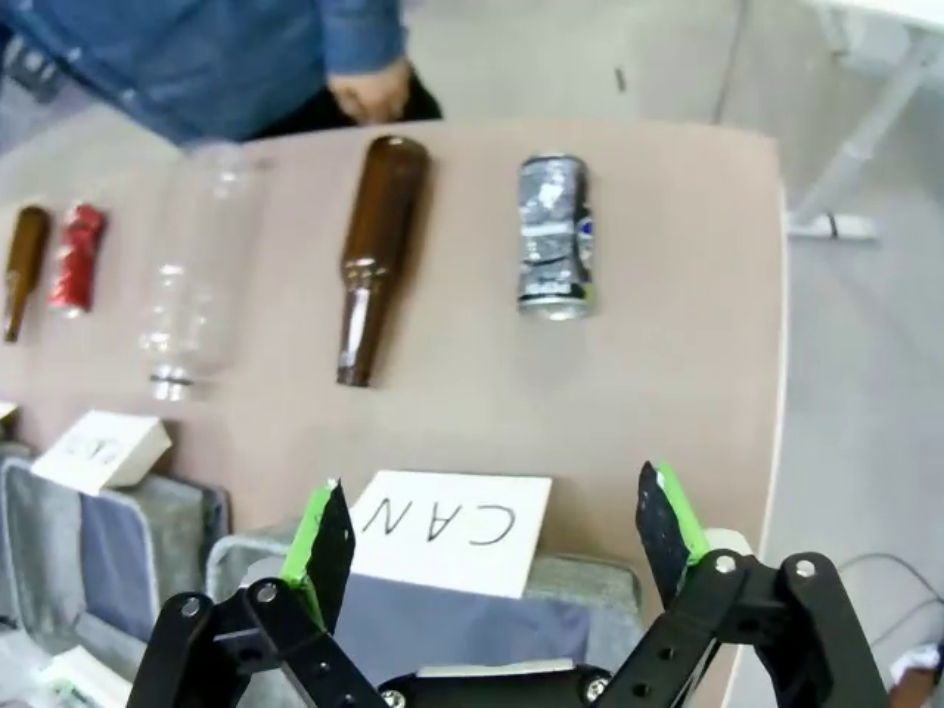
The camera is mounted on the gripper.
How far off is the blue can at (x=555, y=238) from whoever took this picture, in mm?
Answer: 348 millimeters
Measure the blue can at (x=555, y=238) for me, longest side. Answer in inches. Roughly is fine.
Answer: 5 inches
